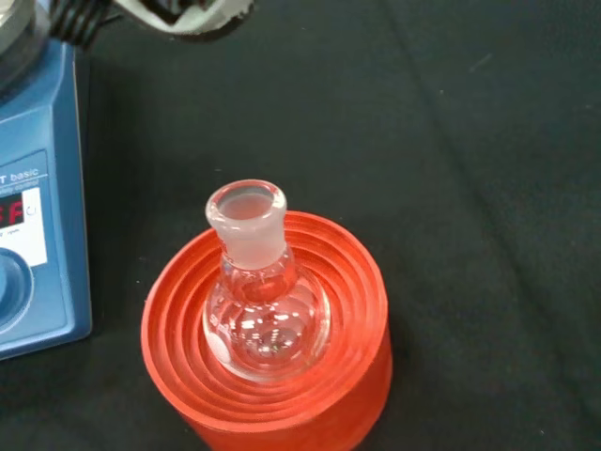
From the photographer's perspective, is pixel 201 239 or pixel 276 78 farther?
pixel 276 78

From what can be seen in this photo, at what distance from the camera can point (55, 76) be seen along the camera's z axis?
0.323m

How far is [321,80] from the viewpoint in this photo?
37.5cm

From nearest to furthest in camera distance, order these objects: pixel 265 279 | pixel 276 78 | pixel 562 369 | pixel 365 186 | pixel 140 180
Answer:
pixel 265 279 < pixel 562 369 < pixel 365 186 < pixel 140 180 < pixel 276 78

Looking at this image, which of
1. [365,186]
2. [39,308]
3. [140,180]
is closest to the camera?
[39,308]

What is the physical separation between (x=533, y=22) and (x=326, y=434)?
30.6 centimetres

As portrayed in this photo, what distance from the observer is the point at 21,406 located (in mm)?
262

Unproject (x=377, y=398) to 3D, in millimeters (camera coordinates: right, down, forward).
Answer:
(28, 67, 222)

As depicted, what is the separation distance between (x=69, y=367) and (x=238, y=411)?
0.111 m

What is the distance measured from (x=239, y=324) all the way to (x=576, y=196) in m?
0.183

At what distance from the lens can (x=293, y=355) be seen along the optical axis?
0.708 ft

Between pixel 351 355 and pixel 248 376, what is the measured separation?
4.0 cm

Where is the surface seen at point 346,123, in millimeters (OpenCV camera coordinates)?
(26, -62, 346)

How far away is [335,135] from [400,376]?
0.154 metres

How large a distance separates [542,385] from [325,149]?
17.1 centimetres

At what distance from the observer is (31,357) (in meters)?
0.277

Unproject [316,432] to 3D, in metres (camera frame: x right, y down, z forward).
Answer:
(0.005, 0.072, 0.200)

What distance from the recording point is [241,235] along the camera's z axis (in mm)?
185

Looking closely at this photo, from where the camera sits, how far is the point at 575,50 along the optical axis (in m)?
0.355

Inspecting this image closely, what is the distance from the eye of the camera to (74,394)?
0.262m

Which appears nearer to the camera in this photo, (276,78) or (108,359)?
(108,359)

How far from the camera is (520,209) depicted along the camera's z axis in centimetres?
28.8
